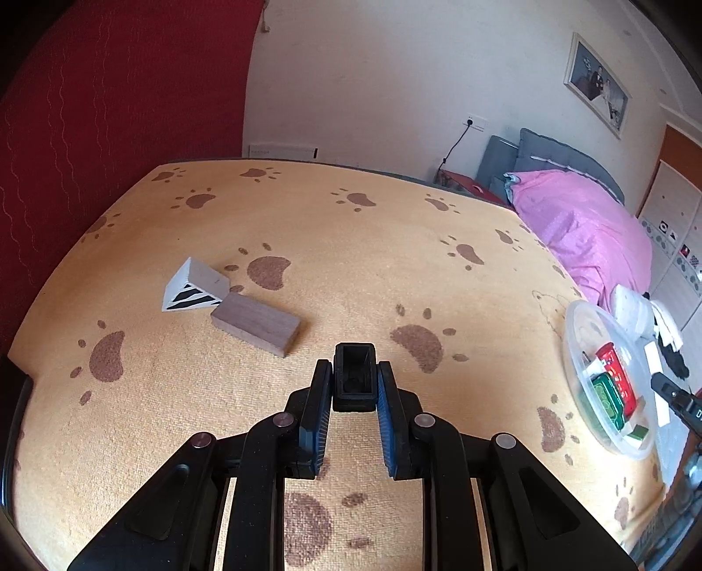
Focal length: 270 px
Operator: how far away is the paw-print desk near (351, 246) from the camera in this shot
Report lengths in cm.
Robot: Around 27.7 centimetres
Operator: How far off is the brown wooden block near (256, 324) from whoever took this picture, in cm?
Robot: Around 17.1 centimetres
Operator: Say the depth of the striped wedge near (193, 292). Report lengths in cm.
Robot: Around 17.2 centimetres
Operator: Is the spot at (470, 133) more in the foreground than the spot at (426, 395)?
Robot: No
